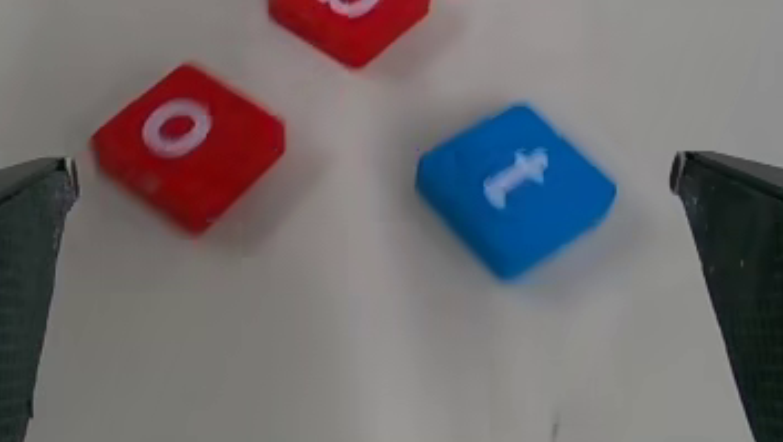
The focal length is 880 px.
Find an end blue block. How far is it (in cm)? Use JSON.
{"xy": [509, 183], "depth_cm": 18.3}
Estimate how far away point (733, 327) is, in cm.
9.2
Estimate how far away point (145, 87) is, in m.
0.217
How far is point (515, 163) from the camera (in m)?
0.186
